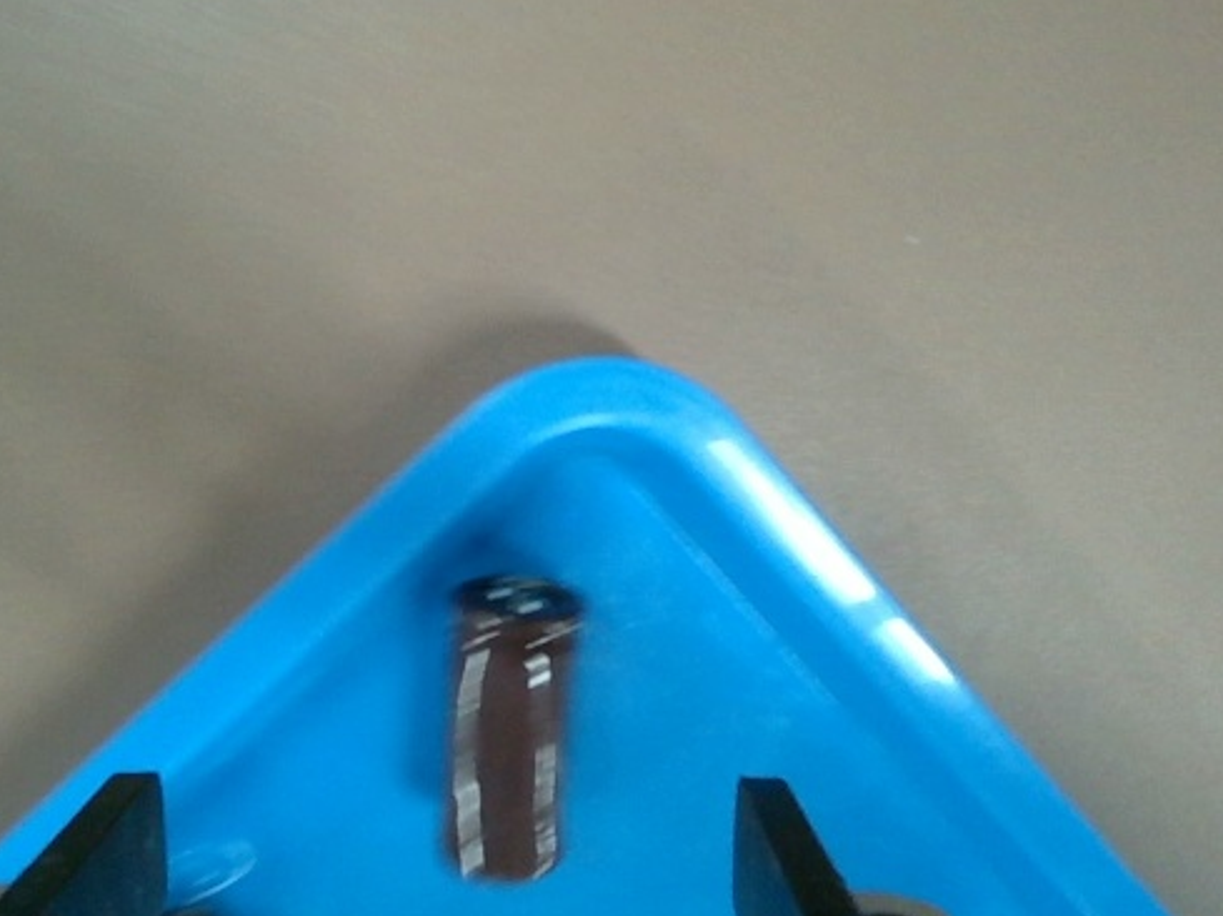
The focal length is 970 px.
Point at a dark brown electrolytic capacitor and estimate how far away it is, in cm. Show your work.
Position in the image: (508, 729)
Endpoints: (499, 879), (522, 579)
Span in the image = sqrt((522 - 499)^2 + (879 - 579)^2) = 301 px
True span ≈ 6.2 cm
Depth = focal length * true span / span in the image = 970 * 6.2 / 301 = 20.0 cm
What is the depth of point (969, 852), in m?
0.239
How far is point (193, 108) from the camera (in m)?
0.203
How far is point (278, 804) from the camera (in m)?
0.229
